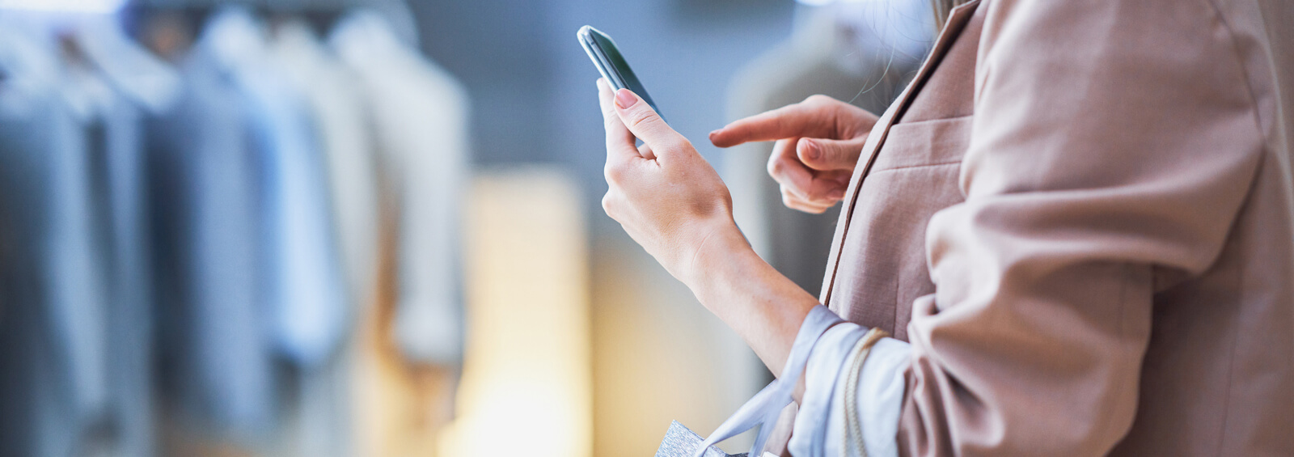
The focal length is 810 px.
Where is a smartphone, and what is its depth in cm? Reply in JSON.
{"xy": [612, 64], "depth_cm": 64.8}
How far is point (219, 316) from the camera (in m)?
1.291
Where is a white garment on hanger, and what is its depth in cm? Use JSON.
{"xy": [417, 178], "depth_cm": 136.9}
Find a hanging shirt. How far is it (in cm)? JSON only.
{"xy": [286, 196], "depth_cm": 130.5}
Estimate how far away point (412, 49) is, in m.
1.433
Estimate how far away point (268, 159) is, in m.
1.312
